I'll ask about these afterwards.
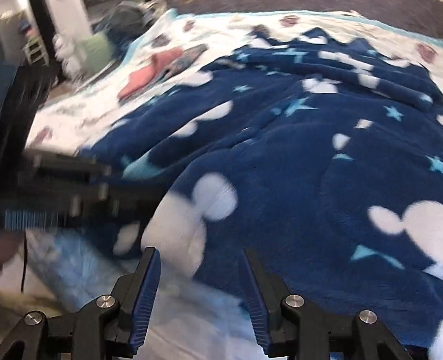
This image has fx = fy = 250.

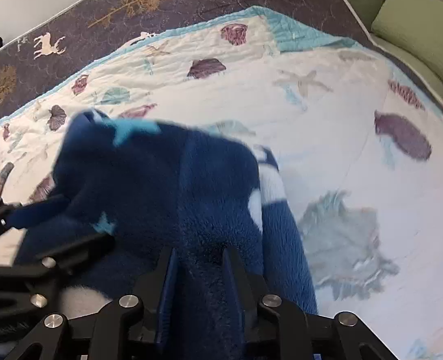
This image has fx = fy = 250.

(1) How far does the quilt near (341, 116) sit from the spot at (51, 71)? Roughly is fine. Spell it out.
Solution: one hundred fifteen centimetres
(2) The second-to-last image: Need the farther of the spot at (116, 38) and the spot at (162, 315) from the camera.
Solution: the spot at (116, 38)
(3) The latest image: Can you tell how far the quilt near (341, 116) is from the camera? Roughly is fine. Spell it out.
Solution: thirty-two centimetres
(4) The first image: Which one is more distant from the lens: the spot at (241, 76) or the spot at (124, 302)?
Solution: the spot at (241, 76)
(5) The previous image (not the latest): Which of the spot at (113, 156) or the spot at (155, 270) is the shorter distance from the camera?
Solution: the spot at (155, 270)
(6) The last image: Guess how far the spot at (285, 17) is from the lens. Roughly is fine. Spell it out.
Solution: sixty-six centimetres
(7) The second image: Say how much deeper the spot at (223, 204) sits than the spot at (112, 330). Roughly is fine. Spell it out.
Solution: eight centimetres
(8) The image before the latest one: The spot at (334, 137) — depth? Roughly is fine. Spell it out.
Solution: twenty centimetres
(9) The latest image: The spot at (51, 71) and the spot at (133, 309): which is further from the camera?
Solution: the spot at (51, 71)
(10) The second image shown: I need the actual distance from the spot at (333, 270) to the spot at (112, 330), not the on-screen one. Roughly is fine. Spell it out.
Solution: sixteen centimetres
